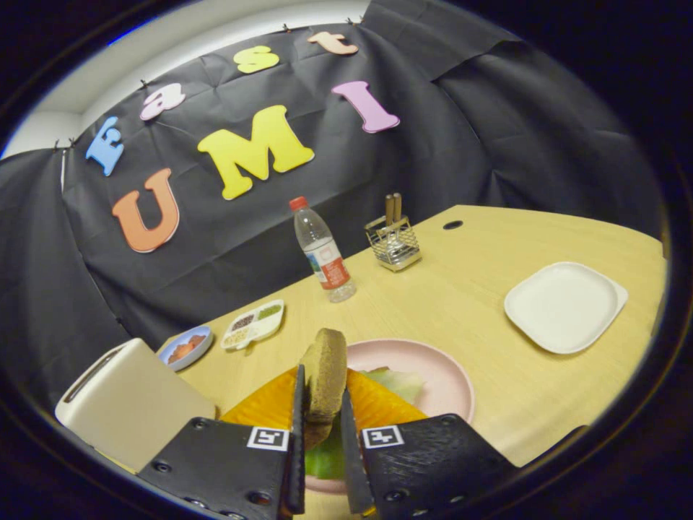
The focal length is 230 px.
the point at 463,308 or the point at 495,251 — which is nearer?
the point at 463,308

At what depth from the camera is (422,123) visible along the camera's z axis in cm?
77.4

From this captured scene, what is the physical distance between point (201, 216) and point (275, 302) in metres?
0.466

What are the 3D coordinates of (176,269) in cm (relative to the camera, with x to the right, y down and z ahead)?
(-61.6, 3.8, 68.2)

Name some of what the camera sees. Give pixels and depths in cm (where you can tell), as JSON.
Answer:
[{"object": "green leaf", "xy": [325, 459]}, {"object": "cream toaster", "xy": [126, 404]}, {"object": "wooden table", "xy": [471, 288], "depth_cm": 29.8}, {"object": "pink plate", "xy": [441, 375], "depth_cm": 16.6}, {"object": "water bottle", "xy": [325, 251]}, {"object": "small blue bowl", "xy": [185, 347]}]

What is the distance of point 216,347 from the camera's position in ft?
1.496

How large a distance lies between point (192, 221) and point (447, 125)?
44.43 inches

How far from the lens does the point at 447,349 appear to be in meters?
0.215

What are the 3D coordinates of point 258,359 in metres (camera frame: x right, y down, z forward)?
(-0.151, 0.199, 0.349)

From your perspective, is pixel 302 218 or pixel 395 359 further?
pixel 302 218

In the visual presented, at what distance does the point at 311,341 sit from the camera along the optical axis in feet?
1.155

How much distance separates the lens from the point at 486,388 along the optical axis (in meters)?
0.140

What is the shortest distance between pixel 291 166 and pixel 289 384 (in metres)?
0.791

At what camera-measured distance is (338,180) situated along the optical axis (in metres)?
0.780

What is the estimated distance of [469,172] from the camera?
852 millimetres

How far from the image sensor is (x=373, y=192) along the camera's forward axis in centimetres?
81.9

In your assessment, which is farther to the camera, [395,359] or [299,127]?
[299,127]

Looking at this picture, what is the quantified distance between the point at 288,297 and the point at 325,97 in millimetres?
866
